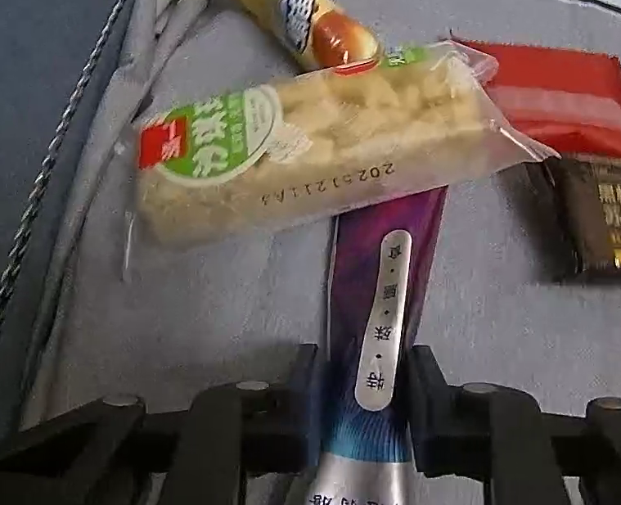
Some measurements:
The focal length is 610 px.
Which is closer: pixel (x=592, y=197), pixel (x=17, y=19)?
pixel (x=17, y=19)
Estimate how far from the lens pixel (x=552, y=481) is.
7.0 cm
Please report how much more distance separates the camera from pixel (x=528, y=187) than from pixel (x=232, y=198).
2.9 cm
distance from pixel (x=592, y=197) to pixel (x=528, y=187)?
2.6 cm
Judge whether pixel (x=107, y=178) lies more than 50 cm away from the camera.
no
